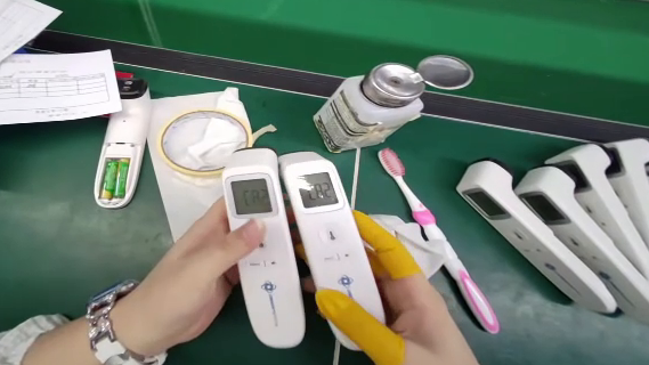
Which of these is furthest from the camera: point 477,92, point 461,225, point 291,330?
point 477,92

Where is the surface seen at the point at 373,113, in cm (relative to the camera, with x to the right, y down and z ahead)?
(3.6, -6.6, 26.7)

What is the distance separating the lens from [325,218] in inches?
9.80

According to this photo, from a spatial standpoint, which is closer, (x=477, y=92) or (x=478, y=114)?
(x=478, y=114)

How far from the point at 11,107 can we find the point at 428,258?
378 millimetres

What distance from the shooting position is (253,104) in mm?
354

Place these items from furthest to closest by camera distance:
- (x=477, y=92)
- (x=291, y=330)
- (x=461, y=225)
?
(x=477, y=92)
(x=461, y=225)
(x=291, y=330)

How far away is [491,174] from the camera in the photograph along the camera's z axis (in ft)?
1.168

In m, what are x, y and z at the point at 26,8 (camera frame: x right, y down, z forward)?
(-0.271, -0.204, 0.239)

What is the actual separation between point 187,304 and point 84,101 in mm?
226

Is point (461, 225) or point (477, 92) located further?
point (477, 92)

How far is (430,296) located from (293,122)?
20.6 cm

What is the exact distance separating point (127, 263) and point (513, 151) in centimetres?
38.1

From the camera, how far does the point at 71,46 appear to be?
0.319m

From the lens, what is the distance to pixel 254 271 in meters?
0.241

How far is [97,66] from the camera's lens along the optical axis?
27.9 centimetres

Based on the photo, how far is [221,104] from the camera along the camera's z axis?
336 millimetres

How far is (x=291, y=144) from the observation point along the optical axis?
0.348 meters

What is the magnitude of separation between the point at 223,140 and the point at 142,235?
5.07 inches

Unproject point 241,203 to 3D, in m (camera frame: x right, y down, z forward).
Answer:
(-0.053, 0.017, 0.236)

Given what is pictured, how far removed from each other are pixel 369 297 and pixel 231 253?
0.094 m

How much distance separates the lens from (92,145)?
30.8 cm
